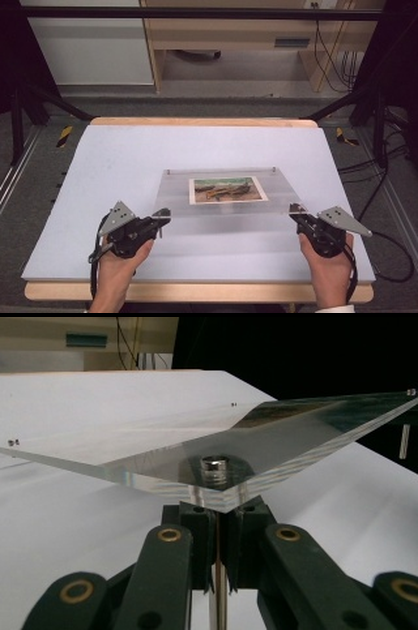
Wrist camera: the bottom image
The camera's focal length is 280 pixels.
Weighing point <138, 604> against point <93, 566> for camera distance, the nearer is point <138, 604>.
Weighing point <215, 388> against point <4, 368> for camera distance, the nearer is point <215, 388>.
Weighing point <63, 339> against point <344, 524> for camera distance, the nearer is point <344, 524>.
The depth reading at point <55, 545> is nineteen centimetres.
